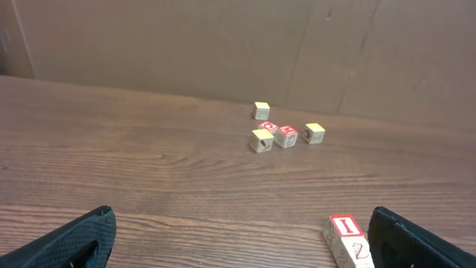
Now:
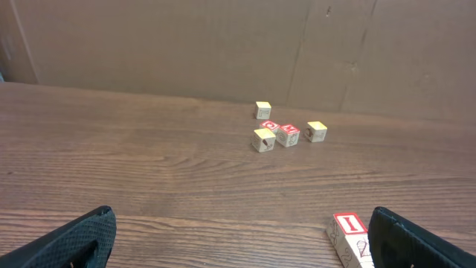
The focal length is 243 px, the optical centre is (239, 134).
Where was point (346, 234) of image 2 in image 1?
[342, 236]
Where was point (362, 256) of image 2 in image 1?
[358, 258]
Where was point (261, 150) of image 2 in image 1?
[259, 150]
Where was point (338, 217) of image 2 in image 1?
[334, 219]
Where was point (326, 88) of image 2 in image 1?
[324, 90]
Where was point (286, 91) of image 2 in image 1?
[285, 92]
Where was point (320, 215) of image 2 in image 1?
[316, 217]
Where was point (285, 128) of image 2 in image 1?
[283, 129]
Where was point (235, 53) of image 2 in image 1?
[235, 53]
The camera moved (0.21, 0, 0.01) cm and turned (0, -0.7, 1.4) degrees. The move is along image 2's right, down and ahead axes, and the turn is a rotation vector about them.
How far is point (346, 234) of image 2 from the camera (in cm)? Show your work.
In image 1: (342, 236)
Lens distortion: small
With the camera's turn undone = (342, 236) rotated by (0, 0.7, -1.4) degrees = (348, 234)
Disparity in x = 348 − 346 = 2 px, too small to triangulate
Depth by eye ≈ 26.2 cm
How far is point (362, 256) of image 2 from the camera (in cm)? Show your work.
In image 1: (358, 258)
Lens distortion: small
With the camera's turn undone = (358, 258) rotated by (0, 0.7, -1.4) degrees = (365, 256)
Disparity in x = 365 − 362 = 3 px, too small to triangulate
Depth by eye ≈ 24.1 cm
